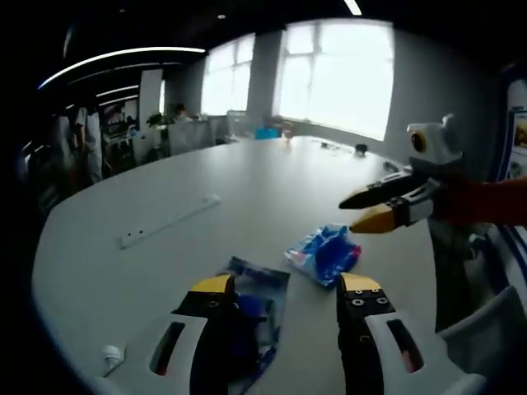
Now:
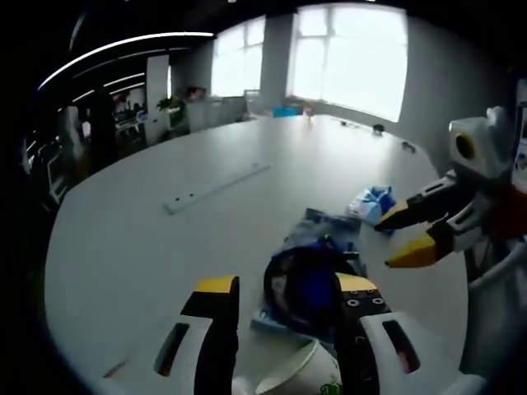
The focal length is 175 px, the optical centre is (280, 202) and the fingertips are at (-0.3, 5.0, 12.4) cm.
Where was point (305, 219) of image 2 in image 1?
[227, 268]
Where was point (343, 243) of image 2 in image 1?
[261, 301]
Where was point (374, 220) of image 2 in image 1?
[310, 271]
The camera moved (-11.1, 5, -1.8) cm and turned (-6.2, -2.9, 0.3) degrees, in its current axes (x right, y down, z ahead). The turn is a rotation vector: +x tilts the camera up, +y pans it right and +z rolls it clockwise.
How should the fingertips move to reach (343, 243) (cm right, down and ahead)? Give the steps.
In image 1: (261, 301)
Lens distortion: too large to triangulate
Depth by eye ≈ 25.2 cm
Right of the camera ≈ 9.7 cm
Down from the camera ≈ 6.4 cm
From the fingertips = (right, down, depth) − fingertips = (9.7, 6.4, 25.2) − (-0.3, 5.0, 12.4) = (10.0, 1.4, 12.8) cm
Is that point where the fingertips would close? no
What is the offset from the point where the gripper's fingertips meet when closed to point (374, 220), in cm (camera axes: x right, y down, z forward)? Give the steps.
In image 1: (310, 271)
Lens distortion: too large to triangulate
Depth by eye ≈ 29.1 cm
Right of the camera ≈ 17.3 cm
Down from the camera ≈ 3.3 cm
From the fingertips = (right, down, depth) − fingertips = (17.3, 3.3, 29.1) − (-0.3, 5.0, 12.4) = (17.6, -1.7, 16.7) cm
Is that point where the fingertips would close? no
